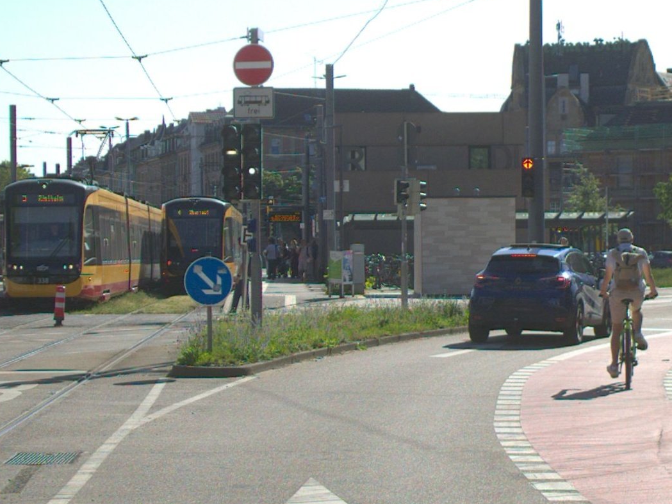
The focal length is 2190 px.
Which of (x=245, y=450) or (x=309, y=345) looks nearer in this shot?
(x=245, y=450)

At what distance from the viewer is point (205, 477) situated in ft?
49.0

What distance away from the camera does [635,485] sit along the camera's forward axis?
1474 centimetres

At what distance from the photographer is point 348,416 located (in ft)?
68.5

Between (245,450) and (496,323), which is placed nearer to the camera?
(245,450)

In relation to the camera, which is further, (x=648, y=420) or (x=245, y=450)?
(x=648, y=420)

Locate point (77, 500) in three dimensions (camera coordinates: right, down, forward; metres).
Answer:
(-1.58, 1.52, 13.47)

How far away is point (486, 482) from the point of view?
1489 cm

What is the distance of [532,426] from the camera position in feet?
65.5

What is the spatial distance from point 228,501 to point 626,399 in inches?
417

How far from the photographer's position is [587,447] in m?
17.7

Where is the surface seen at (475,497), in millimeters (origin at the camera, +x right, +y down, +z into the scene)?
(873, 1534, 13783)

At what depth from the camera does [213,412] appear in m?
21.0

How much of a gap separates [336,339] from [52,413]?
11402 mm

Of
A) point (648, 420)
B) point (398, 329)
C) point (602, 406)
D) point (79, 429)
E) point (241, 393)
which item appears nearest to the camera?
point (79, 429)

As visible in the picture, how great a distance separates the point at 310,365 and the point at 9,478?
44.7ft

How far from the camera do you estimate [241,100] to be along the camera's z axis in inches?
1225

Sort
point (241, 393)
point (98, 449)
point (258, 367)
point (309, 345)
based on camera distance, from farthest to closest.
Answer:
point (309, 345)
point (258, 367)
point (241, 393)
point (98, 449)

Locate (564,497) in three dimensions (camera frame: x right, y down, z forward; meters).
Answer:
(1.44, 1.55, 13.85)

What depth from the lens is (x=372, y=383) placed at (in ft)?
84.0

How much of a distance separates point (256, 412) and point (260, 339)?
6.66 m

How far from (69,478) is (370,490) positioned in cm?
210

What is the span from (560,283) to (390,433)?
16.3m
